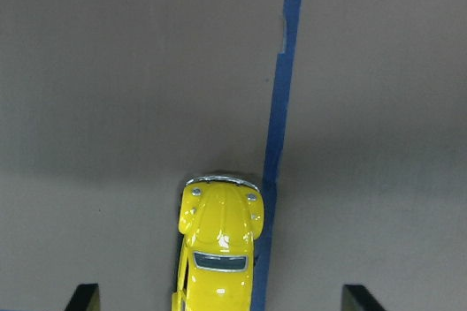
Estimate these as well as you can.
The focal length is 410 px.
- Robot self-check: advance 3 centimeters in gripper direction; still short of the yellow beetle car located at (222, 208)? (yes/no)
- Yes
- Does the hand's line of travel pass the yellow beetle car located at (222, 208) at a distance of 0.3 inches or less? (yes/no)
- No
